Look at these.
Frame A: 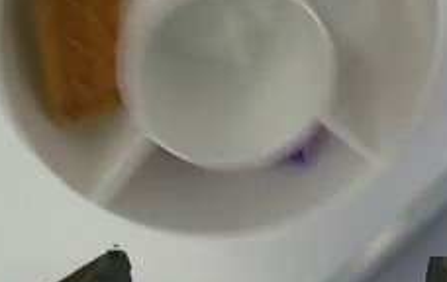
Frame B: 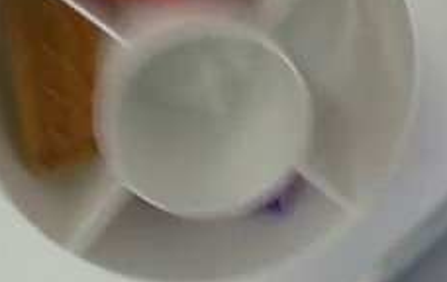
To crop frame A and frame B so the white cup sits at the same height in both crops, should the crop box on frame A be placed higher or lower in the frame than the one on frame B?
higher
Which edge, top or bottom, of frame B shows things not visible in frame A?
top
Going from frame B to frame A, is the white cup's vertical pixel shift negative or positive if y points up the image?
positive
